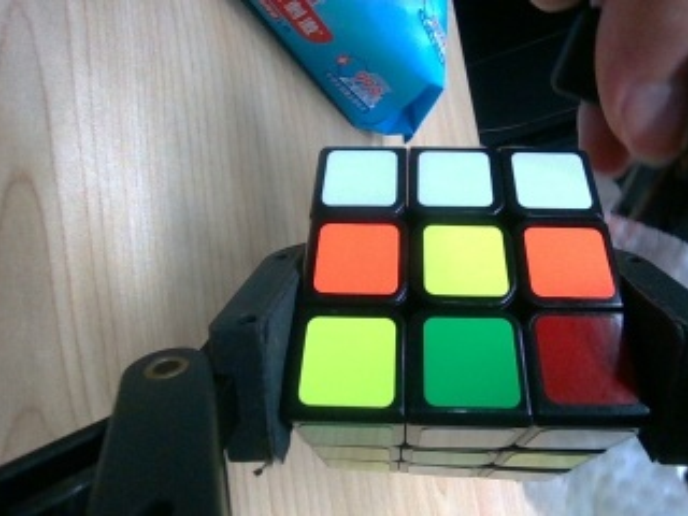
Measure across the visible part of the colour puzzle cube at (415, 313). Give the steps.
Actual span ≈ 5.8 cm
Edge pixels: (295, 313), (622, 313)
Span in the image = 622 − 295 = 327 px
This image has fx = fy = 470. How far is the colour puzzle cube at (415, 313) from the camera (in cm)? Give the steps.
Depth = focal length × actual span / span in the image = 470 × 5.8 / 327 = 8.3 cm
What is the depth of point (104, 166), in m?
0.140
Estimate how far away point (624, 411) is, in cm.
7.4
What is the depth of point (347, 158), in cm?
10.2
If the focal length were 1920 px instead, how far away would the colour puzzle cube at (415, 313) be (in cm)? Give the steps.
Depth = focal length × actual span / span in the image = 1920 × 5.8 / 327 = 34.1 cm
